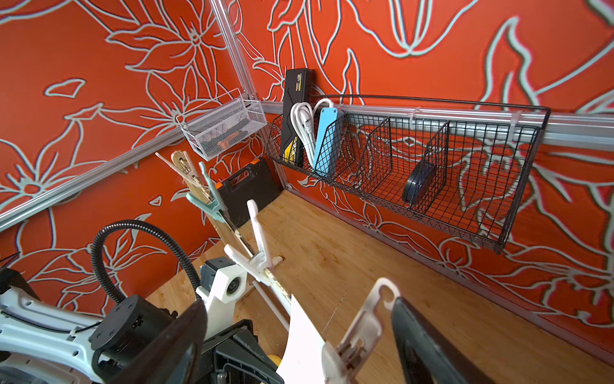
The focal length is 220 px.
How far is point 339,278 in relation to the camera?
63.1cm

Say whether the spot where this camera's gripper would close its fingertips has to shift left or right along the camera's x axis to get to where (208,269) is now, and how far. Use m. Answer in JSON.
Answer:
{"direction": "left", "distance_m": 0.110}

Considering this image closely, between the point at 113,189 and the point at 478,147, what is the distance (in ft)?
3.147

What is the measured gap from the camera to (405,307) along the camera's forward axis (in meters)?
0.087

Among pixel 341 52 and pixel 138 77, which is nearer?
pixel 341 52

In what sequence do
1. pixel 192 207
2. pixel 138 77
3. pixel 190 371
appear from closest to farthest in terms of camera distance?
pixel 190 371
pixel 138 77
pixel 192 207

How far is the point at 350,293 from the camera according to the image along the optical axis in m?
0.590

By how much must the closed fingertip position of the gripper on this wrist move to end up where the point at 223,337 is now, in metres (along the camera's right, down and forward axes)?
(-0.088, 0.108, 0.149)

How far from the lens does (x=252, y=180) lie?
0.923 m

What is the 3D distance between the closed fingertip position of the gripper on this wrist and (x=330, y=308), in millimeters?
546

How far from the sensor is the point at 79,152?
0.608 m

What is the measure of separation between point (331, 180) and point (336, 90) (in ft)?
0.721

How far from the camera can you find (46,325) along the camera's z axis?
0.292 m

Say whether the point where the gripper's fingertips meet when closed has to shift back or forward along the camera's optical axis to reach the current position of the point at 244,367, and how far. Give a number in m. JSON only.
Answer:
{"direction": "forward", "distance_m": 0.130}

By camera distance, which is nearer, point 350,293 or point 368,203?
point 350,293

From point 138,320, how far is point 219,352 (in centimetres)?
10.9

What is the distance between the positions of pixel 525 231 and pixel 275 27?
0.717m

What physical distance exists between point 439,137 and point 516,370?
0.428m

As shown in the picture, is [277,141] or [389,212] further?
[277,141]

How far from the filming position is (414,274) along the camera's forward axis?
0.580 meters

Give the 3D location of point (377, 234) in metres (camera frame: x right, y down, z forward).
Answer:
(0.262, 0.150, 0.733)

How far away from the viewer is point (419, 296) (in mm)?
537

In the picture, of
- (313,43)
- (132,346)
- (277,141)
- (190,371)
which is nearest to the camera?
(190,371)

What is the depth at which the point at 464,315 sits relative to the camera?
0.482 m

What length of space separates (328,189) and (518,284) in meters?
0.550

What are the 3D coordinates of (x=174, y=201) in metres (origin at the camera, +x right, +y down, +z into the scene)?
(-0.471, 0.051, 0.806)

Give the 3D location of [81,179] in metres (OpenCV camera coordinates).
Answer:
(-0.627, -0.021, 0.614)
